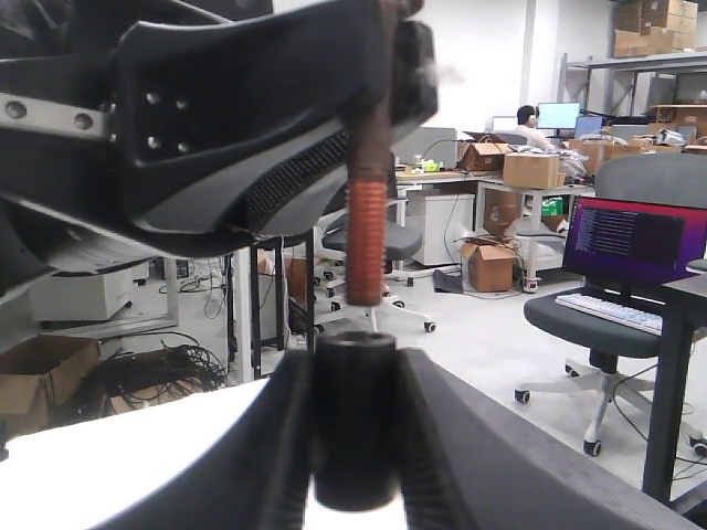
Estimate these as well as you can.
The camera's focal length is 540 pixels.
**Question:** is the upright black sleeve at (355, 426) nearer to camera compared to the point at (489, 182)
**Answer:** yes

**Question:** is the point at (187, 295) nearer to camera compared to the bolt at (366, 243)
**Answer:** no

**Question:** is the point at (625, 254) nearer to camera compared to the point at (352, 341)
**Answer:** no

